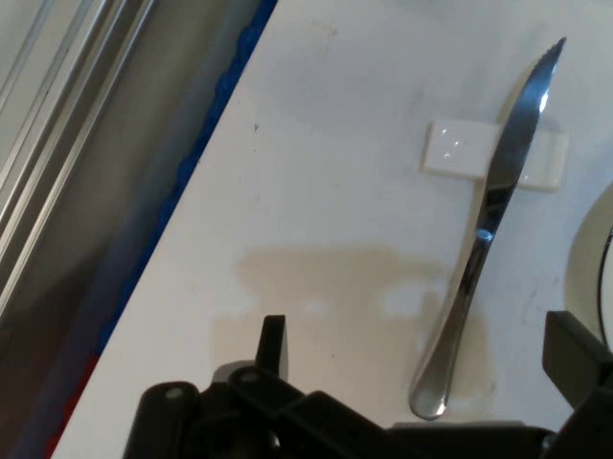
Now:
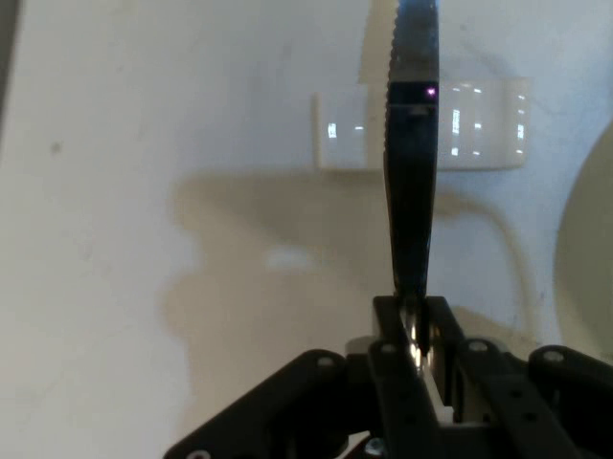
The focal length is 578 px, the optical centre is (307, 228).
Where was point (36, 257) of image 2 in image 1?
[227, 195]
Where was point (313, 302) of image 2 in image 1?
[400, 257]
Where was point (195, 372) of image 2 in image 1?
[311, 290]
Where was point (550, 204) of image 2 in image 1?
[571, 220]
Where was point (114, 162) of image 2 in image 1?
[292, 144]
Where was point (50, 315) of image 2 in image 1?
[226, 234]
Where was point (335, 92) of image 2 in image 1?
[444, 124]
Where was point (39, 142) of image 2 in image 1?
[248, 124]
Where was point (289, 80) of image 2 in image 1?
[415, 113]
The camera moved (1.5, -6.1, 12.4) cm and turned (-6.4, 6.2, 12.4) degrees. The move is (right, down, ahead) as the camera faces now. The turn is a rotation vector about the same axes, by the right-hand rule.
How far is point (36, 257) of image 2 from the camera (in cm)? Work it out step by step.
Same point in image 1: (227, 195)
Lens distortion: small
With the camera's turn undone = (227, 195) rotated by (6.4, -6.2, -12.4) degrees = (149, 154)
Shift in x = 149 - 36 = 113 px
Pixels from centre = 149 - 307 = -158 px
Depth = (focal length * move right - pixels from centre * move ahead) / shift = (578 * 1.5 - (-158) * 12.4) / 113 = (867 - (-1959.2)) / 113 = 2826.2 / 113 = 25.0 cm
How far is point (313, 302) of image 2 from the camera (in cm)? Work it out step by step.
Same point in image 1: (400, 257)
Lens distortion: small
With the camera's turn undone = (400, 257) rotated by (6.4, -6.2, -12.4) degrees = (334, 179)
Shift in y = 179 - 302 = -123 px
Pixels from centre = 179 - 228 = -49 px
Depth = (focal length * move down - pixels from centre * move ahead) / shift = (578 * (-6.1) - (-49) * 12.4) / (-123) = (-3525.8 - (-607.6)) / (-123) = -2918.2 / (-123) = 23.7 cm
